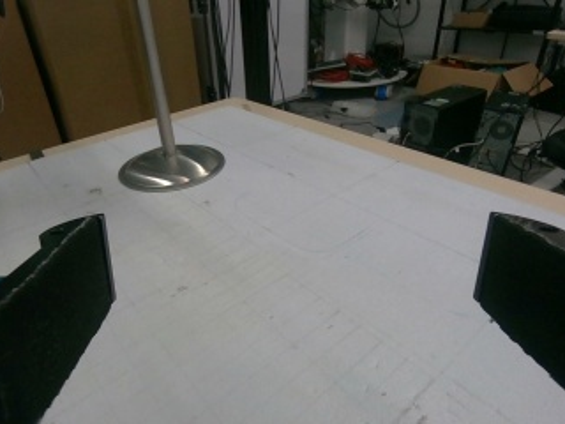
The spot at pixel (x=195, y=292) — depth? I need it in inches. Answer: I'd say 12.5 inches.
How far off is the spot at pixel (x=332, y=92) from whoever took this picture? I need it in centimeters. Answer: 303.2 centimeters from the camera.
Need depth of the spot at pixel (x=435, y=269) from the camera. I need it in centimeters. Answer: Roughly 33.8 centimeters.
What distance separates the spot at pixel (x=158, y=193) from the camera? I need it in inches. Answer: That's 18.4 inches.
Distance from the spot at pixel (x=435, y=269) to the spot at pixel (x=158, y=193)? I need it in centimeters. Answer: approx 32.1 centimeters
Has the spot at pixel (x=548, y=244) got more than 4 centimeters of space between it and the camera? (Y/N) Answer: Y
